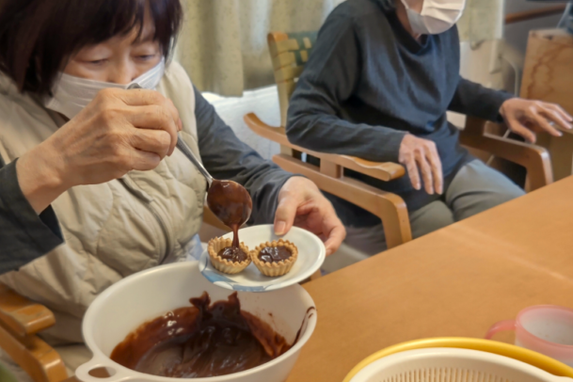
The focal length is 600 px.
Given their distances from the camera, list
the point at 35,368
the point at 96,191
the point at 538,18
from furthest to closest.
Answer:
the point at 538,18 > the point at 96,191 > the point at 35,368

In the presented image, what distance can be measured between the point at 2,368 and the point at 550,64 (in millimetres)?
2385

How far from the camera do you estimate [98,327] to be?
0.64 meters

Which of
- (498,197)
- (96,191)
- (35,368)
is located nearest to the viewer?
(35,368)

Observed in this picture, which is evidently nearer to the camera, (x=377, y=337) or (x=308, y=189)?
(x=377, y=337)

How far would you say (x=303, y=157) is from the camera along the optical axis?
1942 millimetres

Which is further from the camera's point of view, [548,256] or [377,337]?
[548,256]

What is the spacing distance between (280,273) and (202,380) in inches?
9.4

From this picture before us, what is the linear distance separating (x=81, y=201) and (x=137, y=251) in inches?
5.8

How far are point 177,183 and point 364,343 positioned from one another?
22.0 inches

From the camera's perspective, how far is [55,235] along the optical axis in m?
0.75

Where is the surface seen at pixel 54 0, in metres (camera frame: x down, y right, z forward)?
(-0.29, -0.36, 0.93)

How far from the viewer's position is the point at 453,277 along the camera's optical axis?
36.3 inches

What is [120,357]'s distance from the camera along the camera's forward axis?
667mm

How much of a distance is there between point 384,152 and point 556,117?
559 millimetres

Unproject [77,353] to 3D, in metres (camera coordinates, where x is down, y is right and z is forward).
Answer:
(0.29, -0.37, 1.05)

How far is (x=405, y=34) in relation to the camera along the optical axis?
1.78m

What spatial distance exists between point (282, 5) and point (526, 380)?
1.96 m

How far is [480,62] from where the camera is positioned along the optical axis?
3.07 m

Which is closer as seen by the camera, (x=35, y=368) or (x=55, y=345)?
(x=35, y=368)

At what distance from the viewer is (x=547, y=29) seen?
2725 millimetres

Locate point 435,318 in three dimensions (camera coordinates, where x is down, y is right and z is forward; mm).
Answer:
(173, 201, 812)

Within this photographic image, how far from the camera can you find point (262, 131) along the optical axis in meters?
1.86
